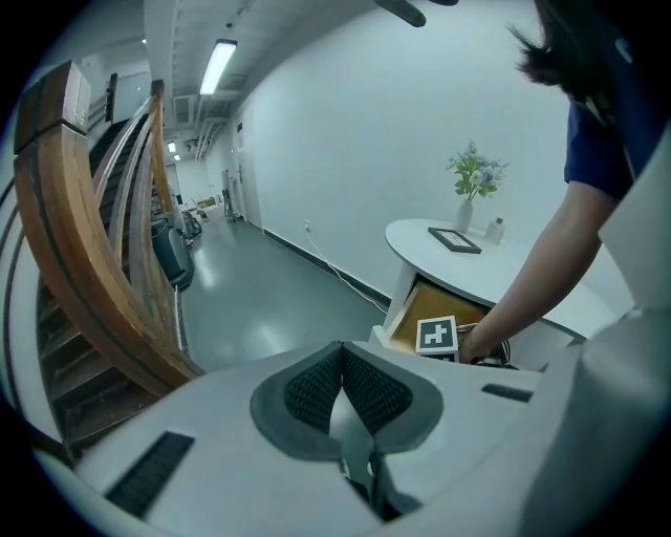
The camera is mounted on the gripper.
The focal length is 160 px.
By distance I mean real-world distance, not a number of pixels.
Euclidean the point at (359, 310)–the point at (349, 212) ... 74.4 centimeters
the point at (349, 212) depth (from camera) ... 112.1 centimeters
depth of the point at (294, 238) ... 179.8 centimeters
depth reading for the point at (359, 310) ... 118.1 centimeters
the point at (414, 299) depth value ... 42.1 centimeters
depth to the point at (325, 348) ... 9.5 centimeters
measured distance the point at (371, 220) to the point at (433, 146) ... 56.7 centimeters
depth reading for the point at (433, 146) ... 59.7 centimeters
